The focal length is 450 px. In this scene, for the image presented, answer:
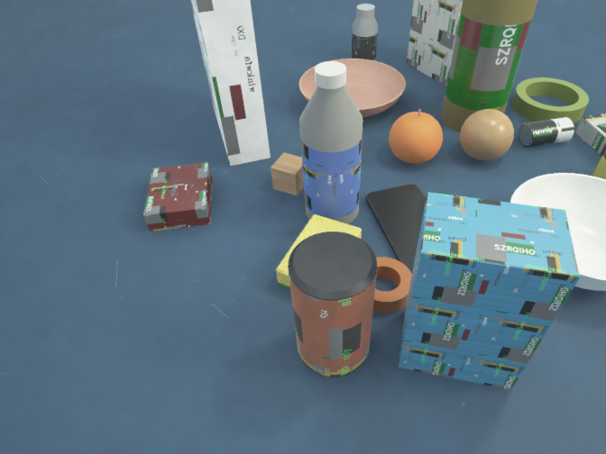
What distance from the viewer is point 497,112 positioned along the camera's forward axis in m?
0.562

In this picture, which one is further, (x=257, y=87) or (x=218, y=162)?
(x=218, y=162)

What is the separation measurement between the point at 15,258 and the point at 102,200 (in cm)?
11.5

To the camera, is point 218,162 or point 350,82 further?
point 350,82

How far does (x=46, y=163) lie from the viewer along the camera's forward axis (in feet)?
2.115

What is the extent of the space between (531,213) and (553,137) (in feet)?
1.179

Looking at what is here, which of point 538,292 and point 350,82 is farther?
point 350,82

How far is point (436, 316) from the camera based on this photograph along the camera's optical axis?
0.331m

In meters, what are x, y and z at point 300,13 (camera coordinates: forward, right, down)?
(1.003, -0.005, -0.475)

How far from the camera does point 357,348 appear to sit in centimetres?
36.7

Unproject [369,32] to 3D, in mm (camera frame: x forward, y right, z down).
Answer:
(753, 112, -327)

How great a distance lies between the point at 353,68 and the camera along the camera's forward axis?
29.61 inches

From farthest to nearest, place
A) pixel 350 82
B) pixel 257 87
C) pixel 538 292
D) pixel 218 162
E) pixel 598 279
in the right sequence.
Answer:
pixel 350 82 → pixel 218 162 → pixel 257 87 → pixel 598 279 → pixel 538 292

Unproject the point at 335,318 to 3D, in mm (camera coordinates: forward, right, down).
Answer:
(326, 23, 66)

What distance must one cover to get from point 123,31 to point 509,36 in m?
0.791

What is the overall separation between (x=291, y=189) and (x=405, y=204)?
0.141m

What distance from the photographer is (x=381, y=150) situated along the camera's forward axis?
24.66 inches

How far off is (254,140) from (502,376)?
40.6 cm

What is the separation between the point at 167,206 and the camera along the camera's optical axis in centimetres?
52.5

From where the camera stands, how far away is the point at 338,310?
319 mm

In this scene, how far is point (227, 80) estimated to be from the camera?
1.754ft

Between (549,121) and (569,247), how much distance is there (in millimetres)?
389

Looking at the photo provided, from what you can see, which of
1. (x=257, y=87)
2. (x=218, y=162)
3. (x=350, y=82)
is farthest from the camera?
(x=350, y=82)
